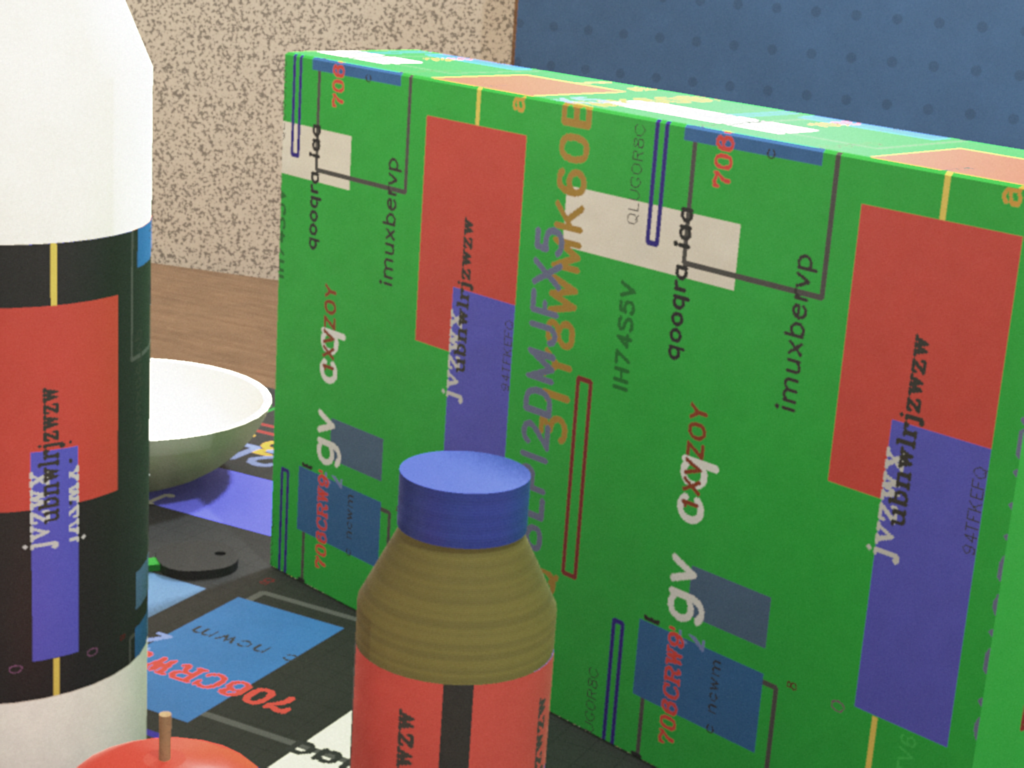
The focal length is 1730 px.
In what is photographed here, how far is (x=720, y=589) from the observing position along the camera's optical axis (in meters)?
0.453

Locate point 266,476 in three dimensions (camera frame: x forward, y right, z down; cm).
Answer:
(69.4, -9.9, 3.7)

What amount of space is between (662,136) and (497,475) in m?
0.108

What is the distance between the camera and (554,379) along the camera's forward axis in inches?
19.16

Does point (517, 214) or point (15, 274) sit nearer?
point (15, 274)

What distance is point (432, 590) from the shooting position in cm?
38.3

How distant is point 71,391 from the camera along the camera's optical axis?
395 mm

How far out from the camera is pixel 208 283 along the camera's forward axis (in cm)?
401.1

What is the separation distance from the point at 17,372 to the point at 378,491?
0.183 metres

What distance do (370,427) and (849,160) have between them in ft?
0.665

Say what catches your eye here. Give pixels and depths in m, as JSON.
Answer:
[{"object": "key", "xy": [194, 560], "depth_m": 0.595}]

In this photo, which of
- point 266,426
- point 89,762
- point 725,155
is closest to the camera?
point 89,762

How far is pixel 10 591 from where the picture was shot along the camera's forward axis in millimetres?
399

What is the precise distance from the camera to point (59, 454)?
397mm

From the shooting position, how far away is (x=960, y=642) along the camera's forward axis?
0.402 metres

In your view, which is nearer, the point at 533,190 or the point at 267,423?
the point at 533,190

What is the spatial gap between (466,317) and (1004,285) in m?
0.178

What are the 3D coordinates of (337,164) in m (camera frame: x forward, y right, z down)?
(0.543, -0.055, -0.069)
